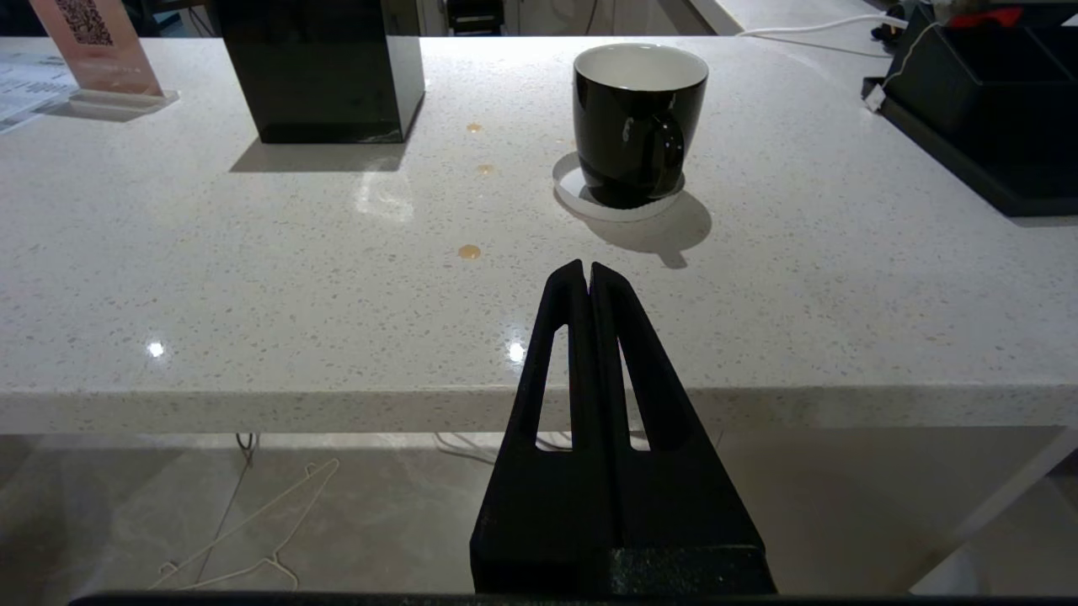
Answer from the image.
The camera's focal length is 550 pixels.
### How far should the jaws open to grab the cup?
83 millimetres

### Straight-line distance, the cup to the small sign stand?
550 millimetres

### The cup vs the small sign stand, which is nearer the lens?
the cup

